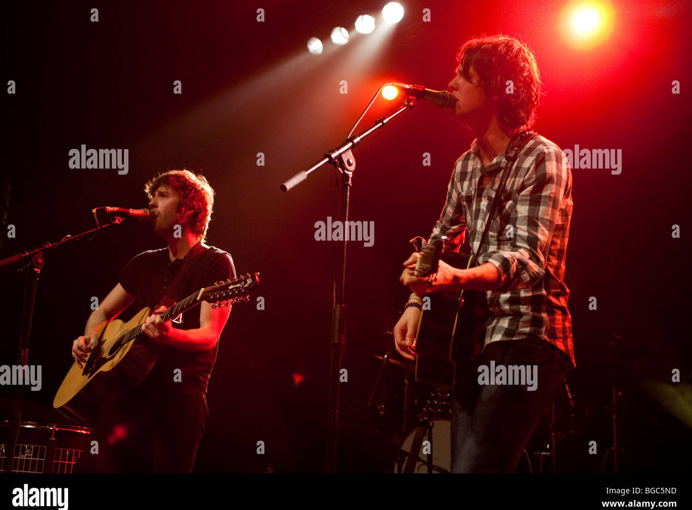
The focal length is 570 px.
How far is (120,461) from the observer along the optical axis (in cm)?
323

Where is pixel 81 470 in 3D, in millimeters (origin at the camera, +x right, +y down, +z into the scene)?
(-1519, 1233, 3243)

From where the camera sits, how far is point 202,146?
19.4 feet

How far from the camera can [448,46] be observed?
226 inches

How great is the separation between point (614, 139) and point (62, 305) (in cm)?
574

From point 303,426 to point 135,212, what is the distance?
10.7 feet

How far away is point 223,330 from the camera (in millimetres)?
5985

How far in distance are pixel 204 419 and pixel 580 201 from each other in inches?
187

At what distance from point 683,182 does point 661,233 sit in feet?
1.83

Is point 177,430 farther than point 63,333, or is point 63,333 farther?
point 63,333

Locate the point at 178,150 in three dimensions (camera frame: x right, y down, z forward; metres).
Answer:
(-1.72, -1.07, 5.82)

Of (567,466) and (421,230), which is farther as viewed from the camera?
(421,230)

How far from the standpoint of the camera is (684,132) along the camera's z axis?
563cm

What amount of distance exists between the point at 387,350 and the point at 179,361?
115 inches

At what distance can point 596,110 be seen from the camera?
18.5 feet

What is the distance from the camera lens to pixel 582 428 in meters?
5.79

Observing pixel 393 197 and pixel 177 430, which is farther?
pixel 393 197

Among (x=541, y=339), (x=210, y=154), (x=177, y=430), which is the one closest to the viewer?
(x=541, y=339)

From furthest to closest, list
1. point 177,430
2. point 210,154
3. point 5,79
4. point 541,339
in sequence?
1. point 210,154
2. point 5,79
3. point 177,430
4. point 541,339

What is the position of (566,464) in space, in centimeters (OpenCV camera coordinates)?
(212, 202, 546)

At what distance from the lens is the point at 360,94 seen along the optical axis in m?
6.04

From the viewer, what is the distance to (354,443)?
19.7 feet

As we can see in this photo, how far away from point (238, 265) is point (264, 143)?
1.33 metres
